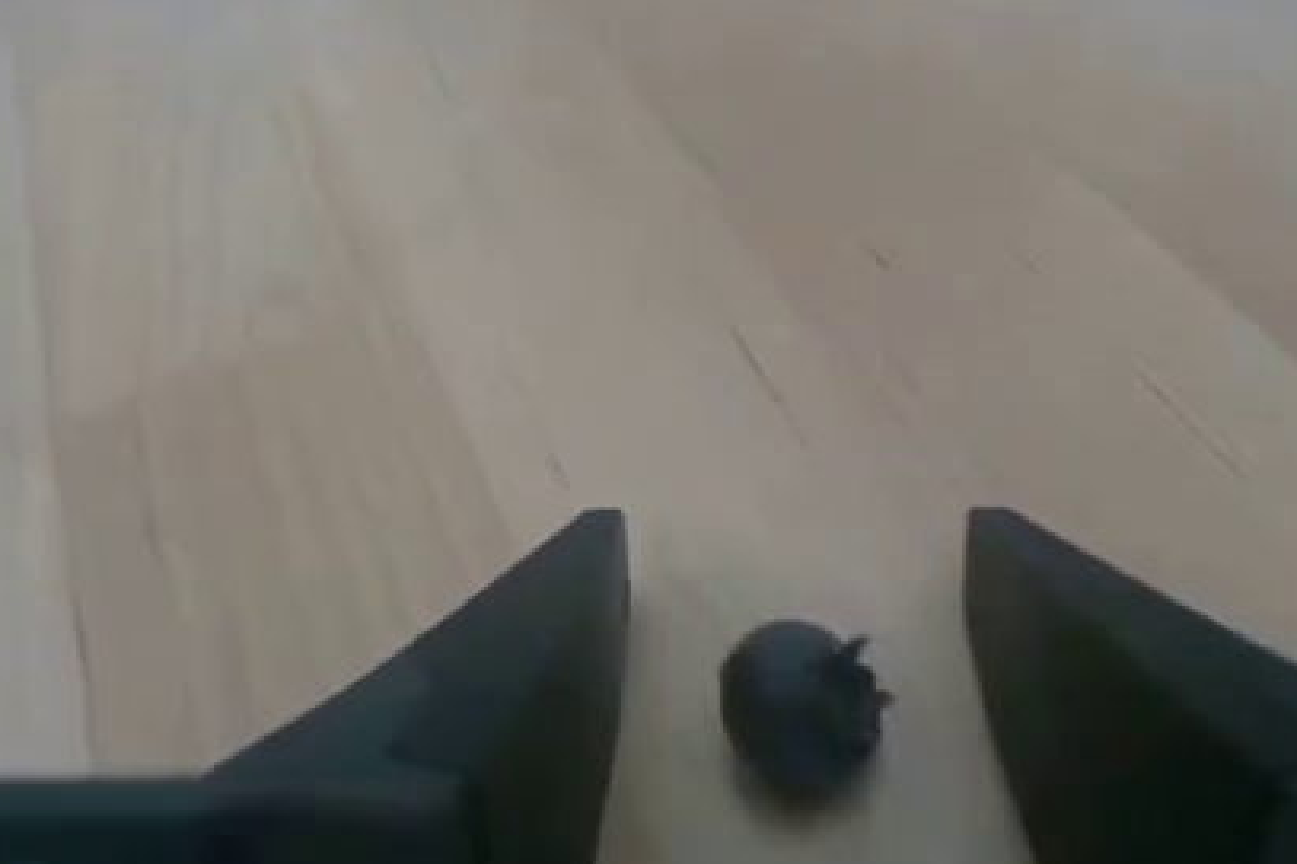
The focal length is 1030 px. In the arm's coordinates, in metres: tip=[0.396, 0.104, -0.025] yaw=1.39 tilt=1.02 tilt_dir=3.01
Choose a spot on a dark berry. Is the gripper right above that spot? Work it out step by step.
Dark berry: at (801, 702)
Going straight down, the gripper lands at: (823, 567)
Error right in the image: about -0.003 m
Error up in the image: about -0.017 m
Image right, in the arm's axes = (cos(yaw), sin(yaw)) = (cos(1.39), sin(1.39)) = (0.180, 0.984)
Image up, in the arm's axes = (-sin(yaw), cos(yaw)) = (-0.984, 0.180)
Move = error right * image right + error up * image up = -0.003 * (0.180, 0.984) + (-0.017) * (-0.984, 0.180) = (0.016, -0.006) m
Goal = tip + move = (0.396, 0.104) + (0.016, -0.006) = (0.412, 0.098) m
Length of the move = sqrt(0.016^2 + (-0.006)^2) = 0.017 m
Lined up (within 0.02 m)? 0.017 < 0.02, so yes
